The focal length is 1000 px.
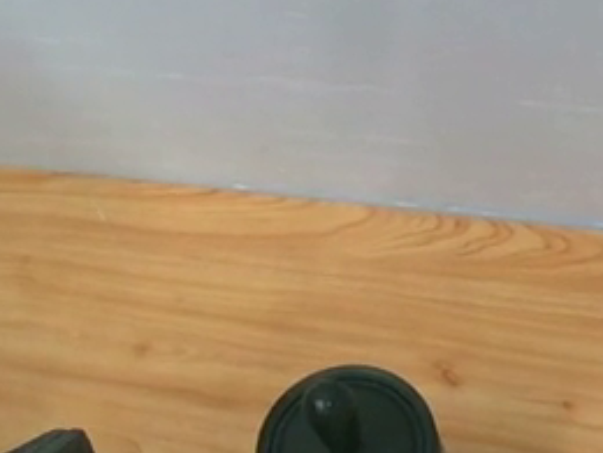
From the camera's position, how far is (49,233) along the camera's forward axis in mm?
547

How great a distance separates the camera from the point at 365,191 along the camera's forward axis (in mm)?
510

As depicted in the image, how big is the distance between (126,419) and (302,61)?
0.184 m

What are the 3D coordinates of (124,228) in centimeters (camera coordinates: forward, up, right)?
(54.0, -0.2, -9.2)

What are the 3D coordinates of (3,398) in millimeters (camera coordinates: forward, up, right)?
(495, -84, -143)

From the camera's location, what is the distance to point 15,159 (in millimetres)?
574

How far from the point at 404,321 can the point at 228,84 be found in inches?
5.38

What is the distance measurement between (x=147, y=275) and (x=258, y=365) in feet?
0.273

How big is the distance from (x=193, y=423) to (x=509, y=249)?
173mm

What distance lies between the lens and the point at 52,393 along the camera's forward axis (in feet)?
1.612

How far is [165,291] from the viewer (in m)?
0.511

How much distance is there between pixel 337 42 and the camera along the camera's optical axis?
426 millimetres

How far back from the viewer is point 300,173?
0.512 meters

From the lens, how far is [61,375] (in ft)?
1.628

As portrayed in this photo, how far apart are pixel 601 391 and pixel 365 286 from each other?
0.125 m

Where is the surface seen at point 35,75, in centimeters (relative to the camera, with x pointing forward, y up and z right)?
(50.3, 7.1, -12.5)

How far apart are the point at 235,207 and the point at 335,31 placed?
14.0cm

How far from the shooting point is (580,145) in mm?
437
